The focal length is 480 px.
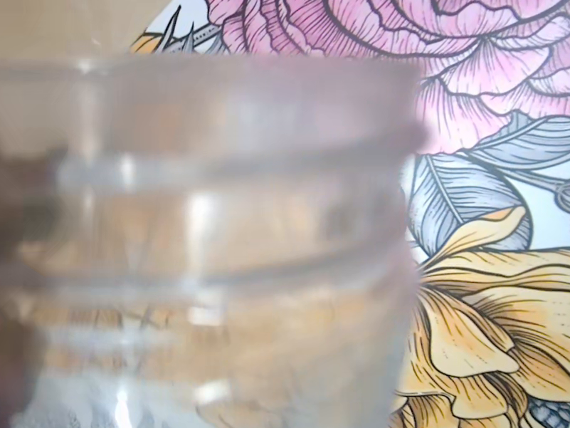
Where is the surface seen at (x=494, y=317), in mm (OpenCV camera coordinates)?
(144, 73, 420)

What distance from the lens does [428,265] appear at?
404 millimetres

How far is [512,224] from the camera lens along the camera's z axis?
390 mm

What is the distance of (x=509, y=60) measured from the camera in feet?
1.143

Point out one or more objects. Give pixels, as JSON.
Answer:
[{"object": "clear jar", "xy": [134, 228]}]

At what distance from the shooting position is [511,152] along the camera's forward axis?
0.371 metres

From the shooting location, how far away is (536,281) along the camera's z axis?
0.407 meters

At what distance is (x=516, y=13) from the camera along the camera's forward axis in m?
0.337

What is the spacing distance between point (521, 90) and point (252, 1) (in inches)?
6.69

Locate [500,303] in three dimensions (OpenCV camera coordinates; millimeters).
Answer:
(145, 62, 415)

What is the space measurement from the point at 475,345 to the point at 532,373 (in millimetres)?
45

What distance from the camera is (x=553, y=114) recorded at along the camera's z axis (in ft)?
1.187

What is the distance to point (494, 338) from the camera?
1.402 feet

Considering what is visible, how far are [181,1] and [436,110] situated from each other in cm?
17.9
